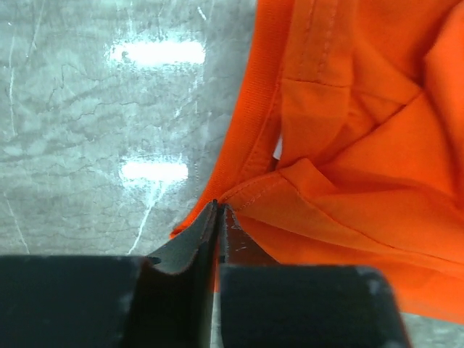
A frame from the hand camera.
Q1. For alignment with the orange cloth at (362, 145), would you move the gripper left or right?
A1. Right

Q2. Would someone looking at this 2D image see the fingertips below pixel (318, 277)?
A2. No

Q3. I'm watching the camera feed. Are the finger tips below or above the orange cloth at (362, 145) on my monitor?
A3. Below

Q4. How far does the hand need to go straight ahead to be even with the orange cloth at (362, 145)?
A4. Approximately 0.023 m

